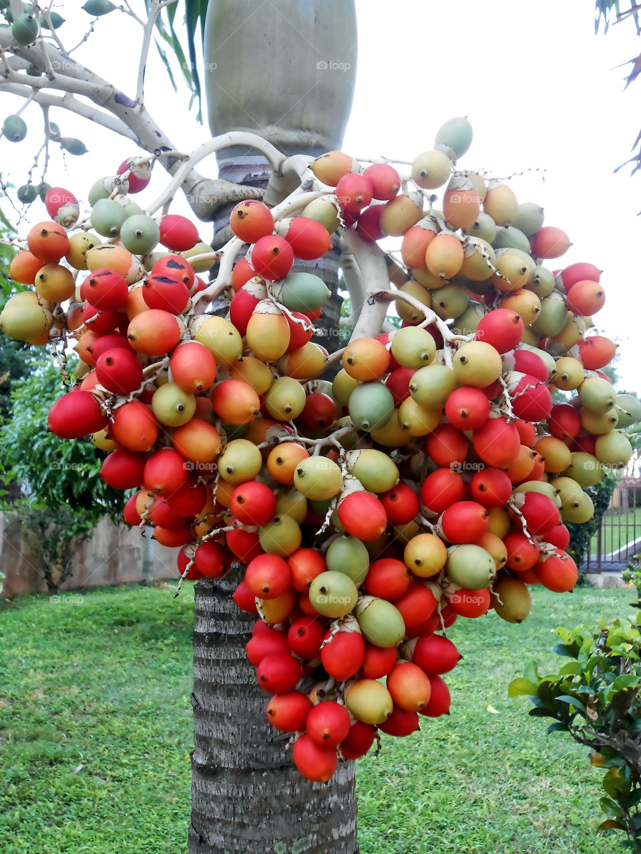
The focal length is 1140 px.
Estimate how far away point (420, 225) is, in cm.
71.7
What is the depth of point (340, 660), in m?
0.63
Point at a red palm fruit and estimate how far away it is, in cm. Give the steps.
Position in the image: (76, 415)
Endpoints: (48, 420), (101, 411)
Apparent span = sqrt((101 - 48)**2 + (420 - 411)**2) = 54 px
True span ~ 3.1 cm
Depth = focal length * true span / apparent span = 1140 * 3.1 / 54 = 65.4 cm
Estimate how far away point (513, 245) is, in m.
0.75
